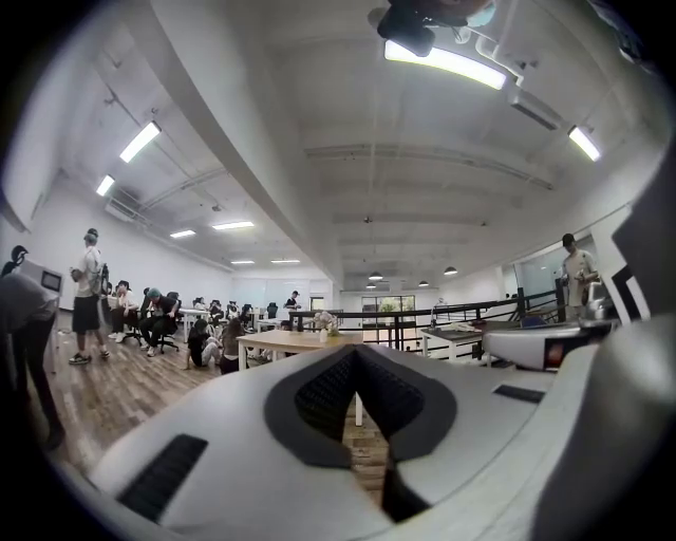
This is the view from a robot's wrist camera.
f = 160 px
Operator: Measured from the camera, is the spot at x=426, y=173 farther than the spot at x=243, y=192? Answer in JSON.
Robot: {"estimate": false}
Operator: Is the spot at x=427, y=276 in front of the spot at x=379, y=188, as seen from the camera? Answer in JSON.
Robot: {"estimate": false}
Operator: Checking: how far is the spot at x=426, y=173 from the spot at x=427, y=276 in cm? Answer in JSON.
Robot: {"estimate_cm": 543}
Operator: Distance of the spot at x=426, y=129 from the lens in cm? Answer in JSON.
Robot: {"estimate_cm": 162}
